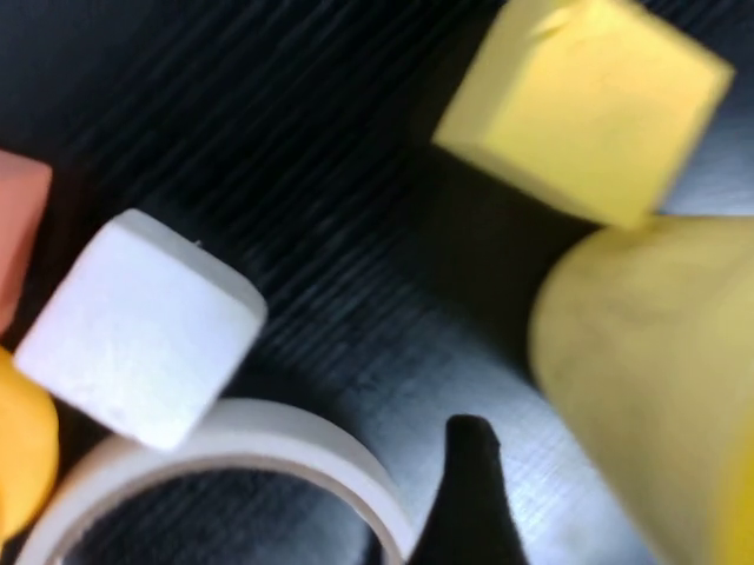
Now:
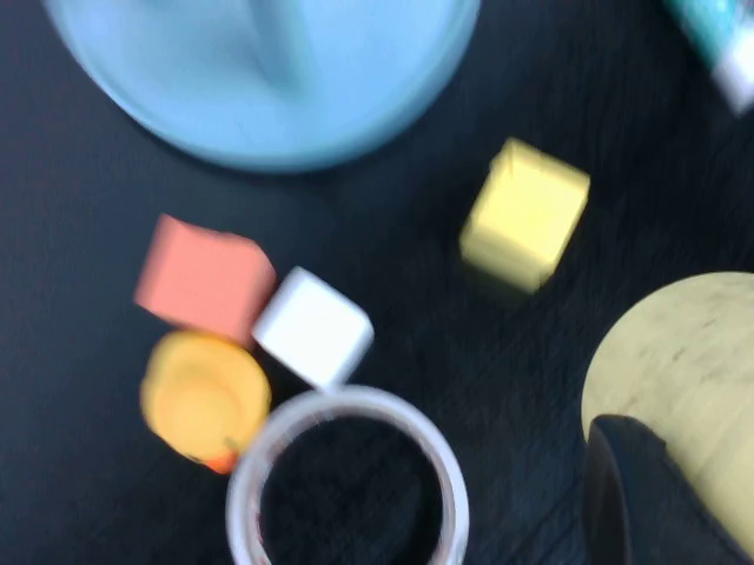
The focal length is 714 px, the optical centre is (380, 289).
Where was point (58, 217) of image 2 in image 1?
out of view
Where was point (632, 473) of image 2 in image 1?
on the gripper
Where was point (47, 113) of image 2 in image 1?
out of view
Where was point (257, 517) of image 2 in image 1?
out of view
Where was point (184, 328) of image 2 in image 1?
out of view
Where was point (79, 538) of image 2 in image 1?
out of view
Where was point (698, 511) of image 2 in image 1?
on the gripper
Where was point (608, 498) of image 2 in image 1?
on the gripper
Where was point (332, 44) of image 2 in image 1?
out of view
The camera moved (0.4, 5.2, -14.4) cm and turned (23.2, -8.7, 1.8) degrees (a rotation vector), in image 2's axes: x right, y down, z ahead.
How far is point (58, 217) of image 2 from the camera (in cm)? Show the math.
Match in image 1: out of view, so can't triangulate
Depth by eye ≈ 32.7 cm
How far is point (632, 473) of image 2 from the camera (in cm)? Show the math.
Match in image 1: it moves with the camera, so can't triangulate
Depth by eye ≈ 9.4 cm
